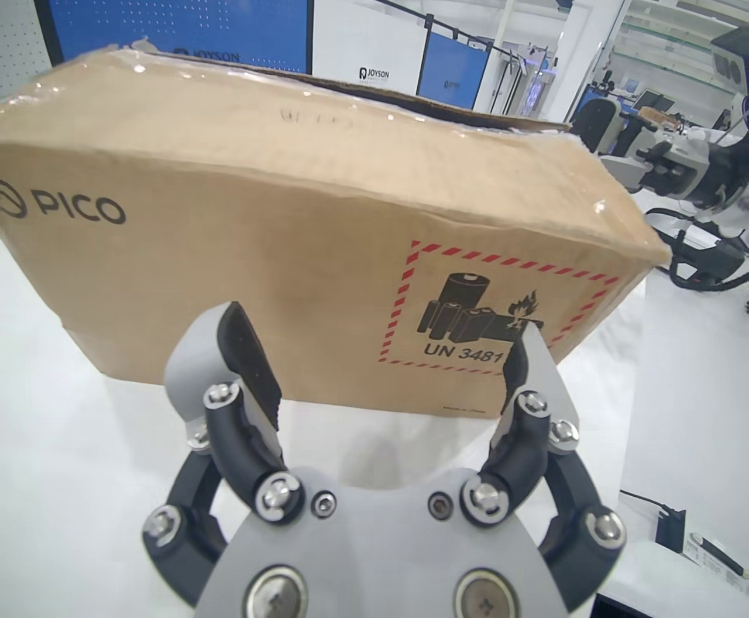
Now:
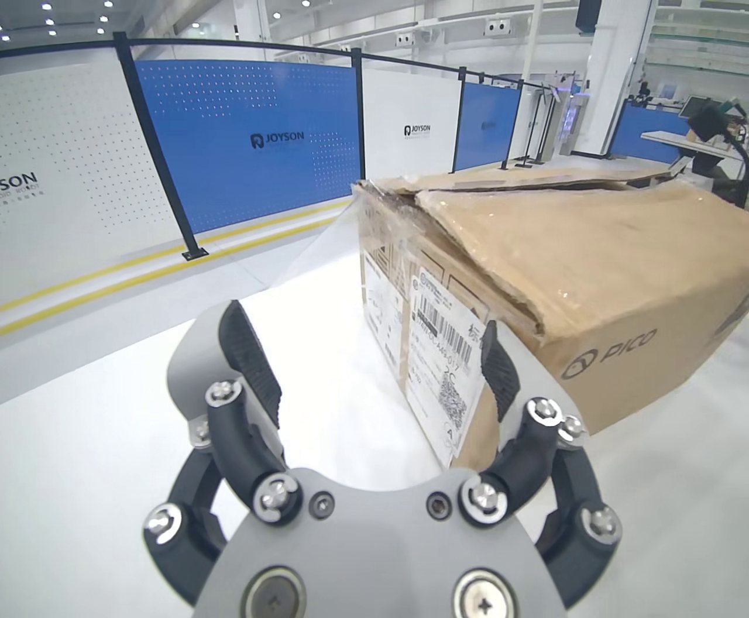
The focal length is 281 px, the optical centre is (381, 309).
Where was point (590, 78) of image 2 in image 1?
[558, 56]
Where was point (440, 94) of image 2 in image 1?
[404, 40]
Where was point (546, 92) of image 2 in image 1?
[514, 61]
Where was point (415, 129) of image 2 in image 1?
[372, 73]
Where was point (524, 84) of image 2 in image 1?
[493, 48]
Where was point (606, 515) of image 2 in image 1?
on the gripper
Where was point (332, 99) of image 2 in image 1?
[277, 21]
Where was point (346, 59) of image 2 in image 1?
out of view
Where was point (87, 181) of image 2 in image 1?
out of view
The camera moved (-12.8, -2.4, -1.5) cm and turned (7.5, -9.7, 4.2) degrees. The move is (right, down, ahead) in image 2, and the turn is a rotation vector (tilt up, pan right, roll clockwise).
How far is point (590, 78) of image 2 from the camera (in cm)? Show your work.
Same point in image 1: (558, 56)
Lens distortion: too large to triangulate
Depth by eye: about 471.3 cm
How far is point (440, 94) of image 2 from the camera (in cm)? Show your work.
Same point in image 1: (404, 40)
Lens distortion: too large to triangulate
Depth by eye: about 268.7 cm
